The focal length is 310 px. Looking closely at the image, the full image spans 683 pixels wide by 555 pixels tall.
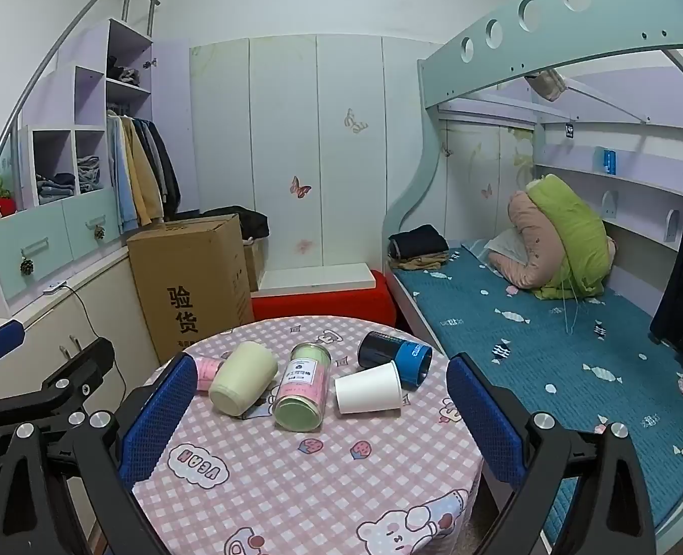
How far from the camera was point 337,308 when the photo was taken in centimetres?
167.9

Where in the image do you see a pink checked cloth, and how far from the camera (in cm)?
(310, 495), 30.1 cm

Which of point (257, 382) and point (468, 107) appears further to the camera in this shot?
point (468, 107)

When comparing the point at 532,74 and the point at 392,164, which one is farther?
the point at 392,164

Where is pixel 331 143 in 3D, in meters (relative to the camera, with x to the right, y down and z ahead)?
(-0.048, -0.792, 1.724)

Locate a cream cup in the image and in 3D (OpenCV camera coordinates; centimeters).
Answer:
(242, 378), at (-14.3, 14.9, 42.3)

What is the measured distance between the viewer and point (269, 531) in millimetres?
250

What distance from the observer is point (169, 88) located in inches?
54.69

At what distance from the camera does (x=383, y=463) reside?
34.4cm

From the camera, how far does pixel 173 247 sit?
3.616 feet

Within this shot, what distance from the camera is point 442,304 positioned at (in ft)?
4.404

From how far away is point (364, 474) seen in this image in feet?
1.078

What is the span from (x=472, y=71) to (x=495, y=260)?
104.5 centimetres

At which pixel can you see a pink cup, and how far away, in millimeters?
[207,372], 451 millimeters

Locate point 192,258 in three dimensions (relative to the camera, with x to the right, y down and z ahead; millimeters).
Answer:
(-588, -72, 1130)

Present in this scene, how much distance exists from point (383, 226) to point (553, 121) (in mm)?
1474

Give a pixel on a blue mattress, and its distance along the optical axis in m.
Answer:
(547, 334), 1.033 m

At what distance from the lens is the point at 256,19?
1368mm

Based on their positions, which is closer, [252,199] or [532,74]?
[532,74]

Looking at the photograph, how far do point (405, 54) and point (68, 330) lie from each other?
220.5 centimetres

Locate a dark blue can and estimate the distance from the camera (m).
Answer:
[396, 357], 0.472 m

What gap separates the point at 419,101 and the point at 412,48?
0.377m

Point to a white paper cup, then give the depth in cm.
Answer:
(368, 388), 41.3 cm
